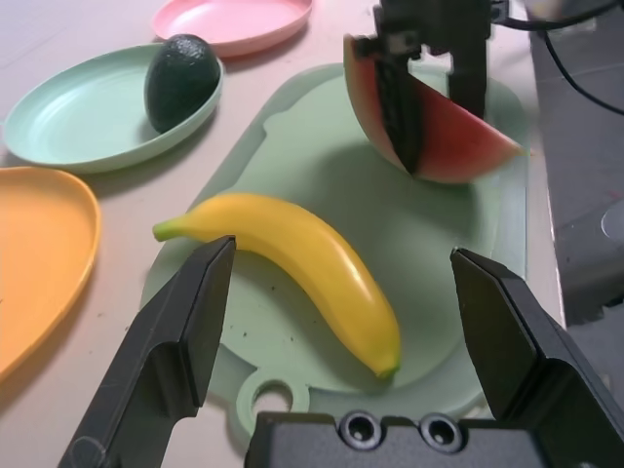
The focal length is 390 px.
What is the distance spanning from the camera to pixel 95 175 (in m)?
0.299

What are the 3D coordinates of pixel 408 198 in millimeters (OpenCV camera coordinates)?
(61, -24, 243)

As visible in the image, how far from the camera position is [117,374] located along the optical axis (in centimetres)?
7.1

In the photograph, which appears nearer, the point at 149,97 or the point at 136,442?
the point at 136,442

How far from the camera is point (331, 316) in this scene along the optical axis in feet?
0.591

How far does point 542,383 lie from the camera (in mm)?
80

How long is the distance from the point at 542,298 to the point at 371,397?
101 millimetres

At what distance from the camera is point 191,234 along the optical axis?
21.9 centimetres

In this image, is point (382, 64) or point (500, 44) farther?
point (500, 44)

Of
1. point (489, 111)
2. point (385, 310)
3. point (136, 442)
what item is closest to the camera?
point (136, 442)

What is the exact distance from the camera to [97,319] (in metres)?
0.215

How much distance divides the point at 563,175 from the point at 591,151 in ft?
0.456

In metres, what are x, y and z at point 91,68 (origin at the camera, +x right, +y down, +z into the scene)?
(-0.219, -0.166, 0.379)

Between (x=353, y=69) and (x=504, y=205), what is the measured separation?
0.401ft

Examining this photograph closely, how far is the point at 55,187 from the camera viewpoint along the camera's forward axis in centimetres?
27.4

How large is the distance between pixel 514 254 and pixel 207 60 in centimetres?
28.2

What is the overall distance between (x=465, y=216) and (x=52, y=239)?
0.871ft

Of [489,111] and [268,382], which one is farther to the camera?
[489,111]

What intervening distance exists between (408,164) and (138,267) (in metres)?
0.175

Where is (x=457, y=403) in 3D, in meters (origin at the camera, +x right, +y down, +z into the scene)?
(0.063, 0.072, 0.165)

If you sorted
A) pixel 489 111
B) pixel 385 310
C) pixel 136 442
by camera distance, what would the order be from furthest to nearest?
pixel 489 111 → pixel 385 310 → pixel 136 442

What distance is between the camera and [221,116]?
1.091ft

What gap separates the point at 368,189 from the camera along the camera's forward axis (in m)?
0.253
